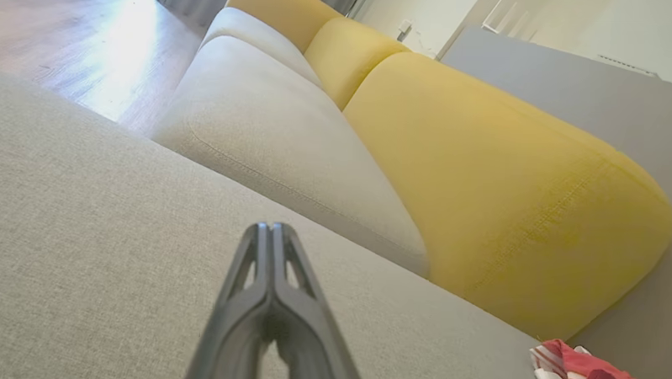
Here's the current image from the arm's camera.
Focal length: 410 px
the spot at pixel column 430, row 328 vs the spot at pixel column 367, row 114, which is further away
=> the spot at pixel column 367, row 114
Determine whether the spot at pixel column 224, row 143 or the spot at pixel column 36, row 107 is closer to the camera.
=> the spot at pixel column 36, row 107
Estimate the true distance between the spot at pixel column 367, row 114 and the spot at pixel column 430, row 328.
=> 45.3 in
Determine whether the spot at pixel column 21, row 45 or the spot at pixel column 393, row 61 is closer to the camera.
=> the spot at pixel column 21, row 45
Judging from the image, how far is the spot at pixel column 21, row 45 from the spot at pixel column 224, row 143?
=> 42.9 in
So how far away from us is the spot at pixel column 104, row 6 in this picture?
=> 85.4 in
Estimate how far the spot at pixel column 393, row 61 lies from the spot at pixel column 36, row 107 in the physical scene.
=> 54.8 in
